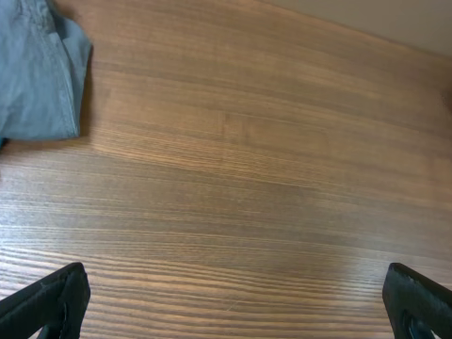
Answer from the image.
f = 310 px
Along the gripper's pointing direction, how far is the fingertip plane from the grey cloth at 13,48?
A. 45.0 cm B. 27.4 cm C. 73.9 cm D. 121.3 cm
B.
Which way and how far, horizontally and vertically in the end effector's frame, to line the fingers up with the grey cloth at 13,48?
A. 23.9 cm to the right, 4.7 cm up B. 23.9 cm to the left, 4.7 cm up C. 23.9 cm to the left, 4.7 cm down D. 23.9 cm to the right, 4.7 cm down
B.
